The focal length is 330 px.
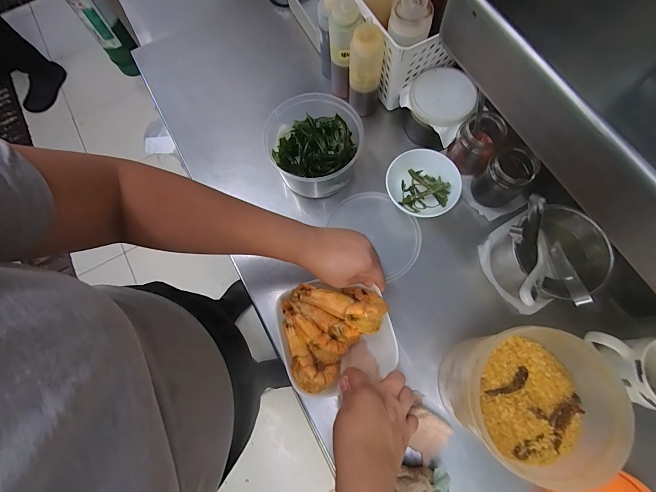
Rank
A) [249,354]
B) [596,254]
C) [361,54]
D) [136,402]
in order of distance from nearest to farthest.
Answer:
[136,402]
[596,254]
[361,54]
[249,354]

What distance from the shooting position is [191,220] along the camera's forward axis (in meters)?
0.318

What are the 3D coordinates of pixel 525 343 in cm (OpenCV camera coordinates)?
(23.3, 11.5, 38.3)

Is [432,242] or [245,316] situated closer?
[432,242]

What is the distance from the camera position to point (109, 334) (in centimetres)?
19.6

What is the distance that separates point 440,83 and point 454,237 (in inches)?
9.74

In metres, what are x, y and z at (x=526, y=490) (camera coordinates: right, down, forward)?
(0.257, 0.316, 0.420)

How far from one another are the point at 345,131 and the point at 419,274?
0.277 meters

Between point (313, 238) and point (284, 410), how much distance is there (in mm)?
1060

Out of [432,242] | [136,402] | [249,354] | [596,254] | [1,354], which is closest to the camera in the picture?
[1,354]

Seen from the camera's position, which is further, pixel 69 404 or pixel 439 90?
pixel 439 90

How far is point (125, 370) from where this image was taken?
201 millimetres

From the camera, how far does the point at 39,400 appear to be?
6.11 inches

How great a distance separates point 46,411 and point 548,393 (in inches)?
17.25

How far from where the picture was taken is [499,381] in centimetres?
36.1

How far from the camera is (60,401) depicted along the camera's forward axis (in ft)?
0.526

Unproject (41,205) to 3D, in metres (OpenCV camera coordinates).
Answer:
(-0.194, -0.028, 0.220)

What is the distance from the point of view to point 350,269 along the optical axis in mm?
389

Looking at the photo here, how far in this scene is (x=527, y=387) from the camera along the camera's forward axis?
14.19 inches

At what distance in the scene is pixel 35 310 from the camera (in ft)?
0.558

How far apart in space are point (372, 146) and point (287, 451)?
1141mm

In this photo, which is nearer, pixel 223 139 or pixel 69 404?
pixel 69 404

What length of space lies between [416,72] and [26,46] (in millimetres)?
1916
